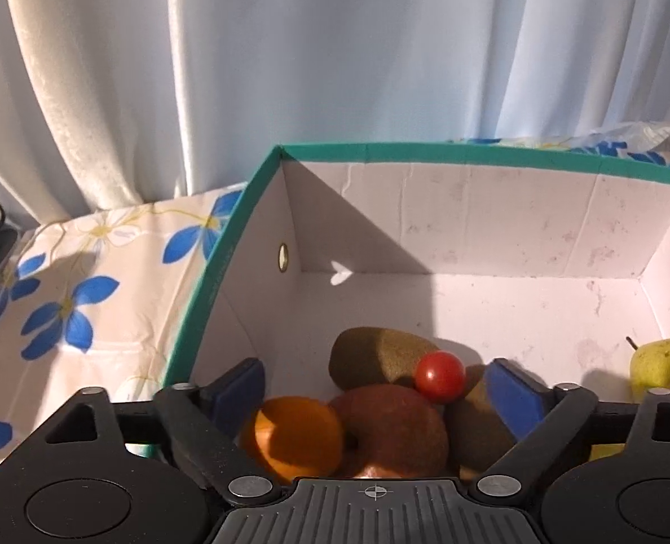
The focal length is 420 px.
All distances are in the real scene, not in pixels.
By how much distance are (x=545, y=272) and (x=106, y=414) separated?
296 mm

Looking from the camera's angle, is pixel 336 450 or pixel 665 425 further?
pixel 336 450

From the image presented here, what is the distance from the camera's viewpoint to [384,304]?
290 millimetres

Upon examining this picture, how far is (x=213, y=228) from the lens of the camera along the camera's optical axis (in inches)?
14.46

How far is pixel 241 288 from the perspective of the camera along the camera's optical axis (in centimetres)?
20.8

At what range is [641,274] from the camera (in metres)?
0.275

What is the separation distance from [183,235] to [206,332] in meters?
0.223

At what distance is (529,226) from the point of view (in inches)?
10.36

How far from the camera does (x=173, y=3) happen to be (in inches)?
10.34

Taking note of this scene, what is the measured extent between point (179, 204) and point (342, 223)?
0.202m

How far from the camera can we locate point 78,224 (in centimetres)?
39.2

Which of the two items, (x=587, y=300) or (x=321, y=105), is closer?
(x=587, y=300)

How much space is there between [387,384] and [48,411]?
9.68 inches

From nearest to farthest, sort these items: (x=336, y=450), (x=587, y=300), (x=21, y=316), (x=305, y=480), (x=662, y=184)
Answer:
(x=305, y=480)
(x=336, y=450)
(x=662, y=184)
(x=587, y=300)
(x=21, y=316)

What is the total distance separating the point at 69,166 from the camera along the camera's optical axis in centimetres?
35.6

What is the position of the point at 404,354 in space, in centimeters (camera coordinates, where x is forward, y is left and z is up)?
(21.7, -3.6, -4.4)

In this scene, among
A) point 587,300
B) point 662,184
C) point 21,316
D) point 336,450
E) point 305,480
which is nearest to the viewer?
point 305,480

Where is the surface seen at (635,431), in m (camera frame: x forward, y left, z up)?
(0.065, -0.060, -0.033)

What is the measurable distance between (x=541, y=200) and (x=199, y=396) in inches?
9.24

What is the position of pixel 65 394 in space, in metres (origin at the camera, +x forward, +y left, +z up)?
(0.254, 0.199, -0.089)

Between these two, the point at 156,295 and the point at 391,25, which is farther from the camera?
the point at 391,25

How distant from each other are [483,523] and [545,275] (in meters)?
0.279

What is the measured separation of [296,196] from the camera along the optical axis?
0.881 feet
